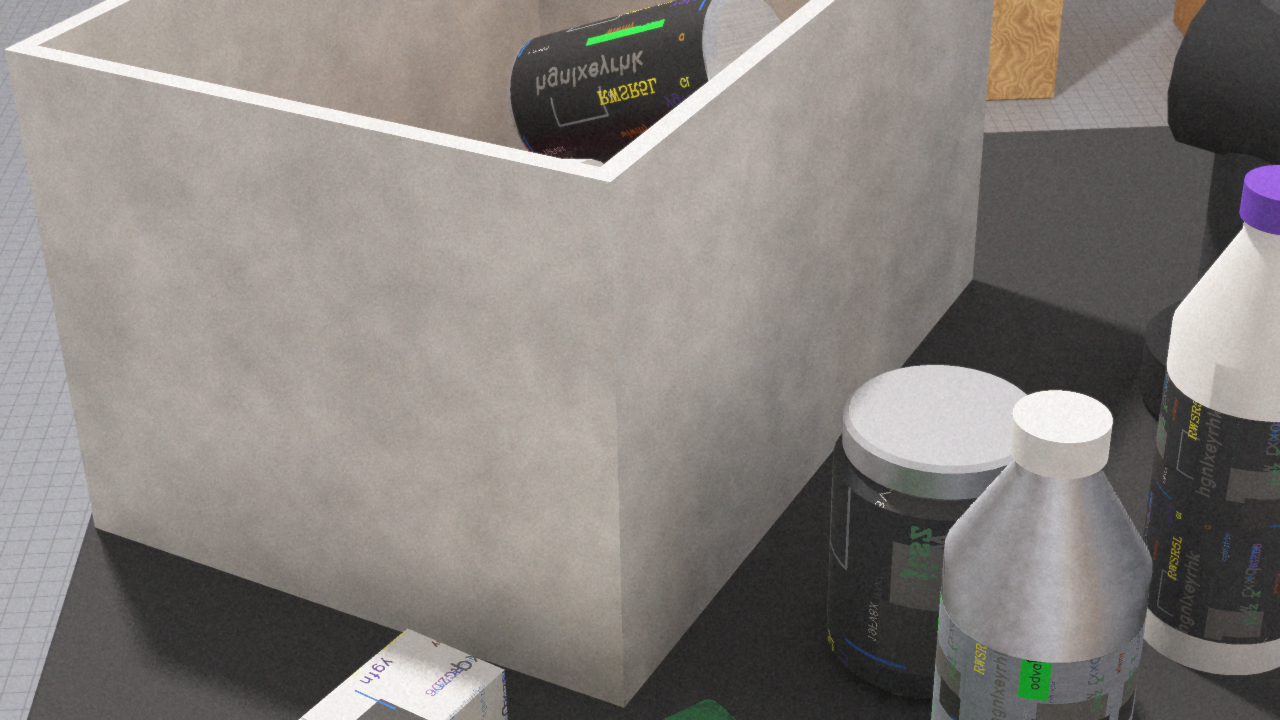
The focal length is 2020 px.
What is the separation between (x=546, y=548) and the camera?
2.444 ft

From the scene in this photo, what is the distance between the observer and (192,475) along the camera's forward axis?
82.4cm

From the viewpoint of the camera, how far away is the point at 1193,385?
0.728 metres

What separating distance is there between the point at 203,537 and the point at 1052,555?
1.248 feet

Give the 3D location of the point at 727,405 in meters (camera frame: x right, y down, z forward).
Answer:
(0.034, 0.018, 0.788)

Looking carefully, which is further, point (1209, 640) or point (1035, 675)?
point (1209, 640)

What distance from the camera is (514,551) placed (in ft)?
2.473

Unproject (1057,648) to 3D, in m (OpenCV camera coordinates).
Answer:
(0.128, 0.089, 0.621)

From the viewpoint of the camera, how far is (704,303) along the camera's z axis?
2.441ft

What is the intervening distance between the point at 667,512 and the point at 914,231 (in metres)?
0.251

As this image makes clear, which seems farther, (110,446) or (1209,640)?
(110,446)

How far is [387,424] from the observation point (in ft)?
2.477

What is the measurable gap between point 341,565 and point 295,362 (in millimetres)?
92

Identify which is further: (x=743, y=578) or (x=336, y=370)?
(x=743, y=578)

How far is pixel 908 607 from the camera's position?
738 mm

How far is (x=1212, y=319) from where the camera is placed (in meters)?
0.718

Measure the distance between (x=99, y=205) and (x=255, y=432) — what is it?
0.347 ft
